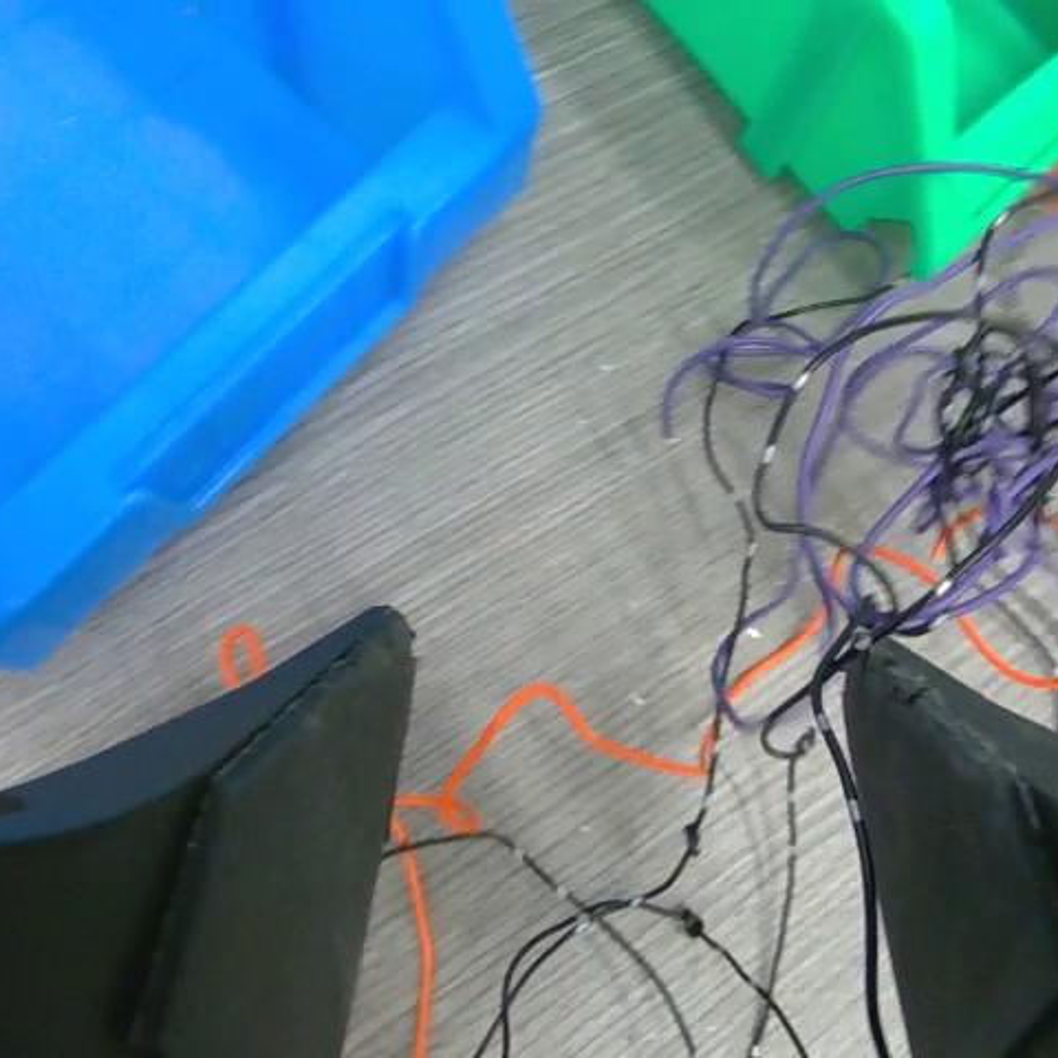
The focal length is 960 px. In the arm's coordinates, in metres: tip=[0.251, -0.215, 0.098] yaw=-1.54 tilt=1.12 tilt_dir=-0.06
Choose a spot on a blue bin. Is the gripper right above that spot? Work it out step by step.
Blue bin: at (91, 214)
Spot straight below the gripper: (558, 690)
Gap right in the image ≈ -0.117 m
Gap up in the image ≈ 0.110 m
Image right, in the arm's axes = (cos(yaw), sin(yaw)) = (cos(-1.54), sin(-1.54)) = (0.031, -1.000)
Image up, in the arm's axes = (-sin(yaw), cos(yaw)) = (1.000, 0.031)
Move = gap right × image right + gap up × image up = -0.117 × (0.031, -1.000) + 0.110 × (1.000, 0.031) = (0.106, 0.120) m
New position = tip + move = (0.251, -0.215) + (0.106, 0.120) = (0.357, -0.095) m
Distance to move = √(0.106² + 0.120²) = 0.160 m
Lined up (within 0.02 m)? 0.160 ≥ 0.02, so no
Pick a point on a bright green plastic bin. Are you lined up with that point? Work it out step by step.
Bright green plastic bin: at (869, 82)
Spot straight below the gripper: (558, 690)
Gap right in the image ≈ 0.060 m
Gap up in the image ≈ 0.135 m
Image right, in the arm's axes = (cos(yaw), sin(yaw)) = (cos(-1.54), sin(-1.54)) = (0.031, -1.000)
Image up, in the arm's axes = (-sin(yaw), cos(yaw)) = (1.000, 0.031)
Move = gap right × image right + gap up × image up = 0.060 × (0.031, -1.000) + 0.135 × (1.000, 0.031) = (0.137, -0.056) m
New position = tip + move = (0.251, -0.215) + (0.137, -0.056) = (0.388, -0.271) m
Distance to move = √(0.137² + (-0.056)²) = 0.148 m
Lined up (within 0.02 m)? 0.148 ≥ 0.02, so no
